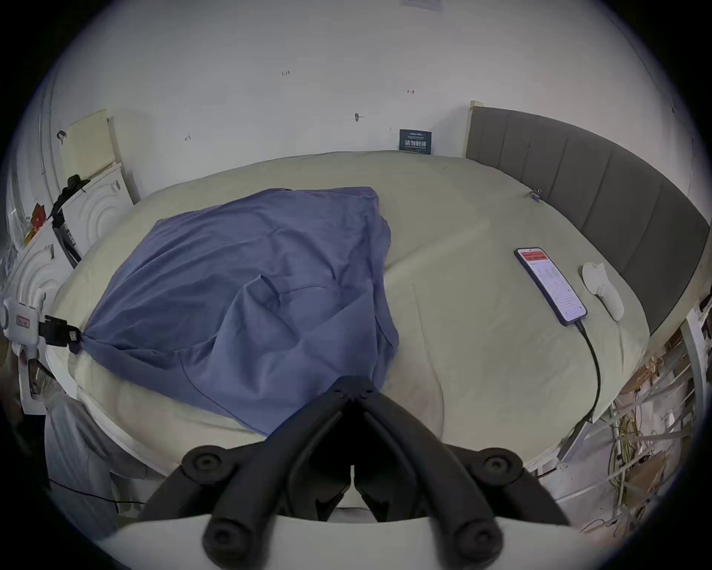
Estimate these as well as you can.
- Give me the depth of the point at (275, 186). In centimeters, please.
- 51.9 cm
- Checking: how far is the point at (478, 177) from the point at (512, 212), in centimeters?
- 24.5 cm
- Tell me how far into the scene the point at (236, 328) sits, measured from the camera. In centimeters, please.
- 16.9 cm
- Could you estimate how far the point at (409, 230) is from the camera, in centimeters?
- 33.6 cm
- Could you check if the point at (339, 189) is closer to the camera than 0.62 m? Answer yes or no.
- yes
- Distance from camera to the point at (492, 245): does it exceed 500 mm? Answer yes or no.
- no
